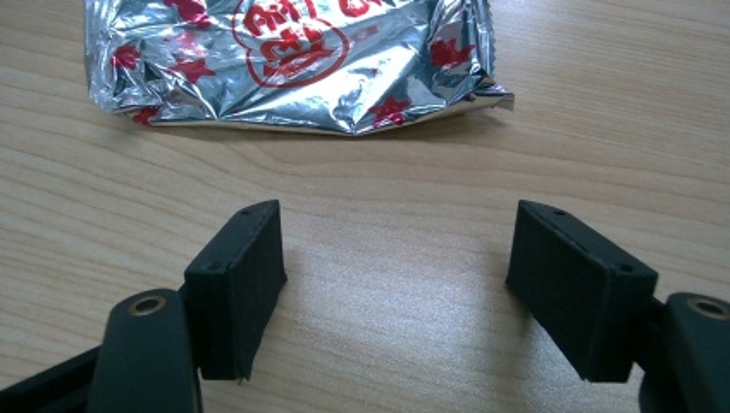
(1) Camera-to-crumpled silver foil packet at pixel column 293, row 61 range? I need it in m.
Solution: 0.142 meters
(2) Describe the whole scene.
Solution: A shiny silver packet with red stars and red printing lies on a light wood-grain surface, partly cut off by the top of the photo. Two black gripper fingers reach in from the lower left and lower right, with a gap between them.
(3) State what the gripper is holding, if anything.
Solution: Nothing; the gripper is empty.
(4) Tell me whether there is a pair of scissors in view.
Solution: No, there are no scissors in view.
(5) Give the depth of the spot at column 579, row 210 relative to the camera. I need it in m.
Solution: 0.116 meters
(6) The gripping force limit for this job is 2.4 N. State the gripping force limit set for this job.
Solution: 2.4 N
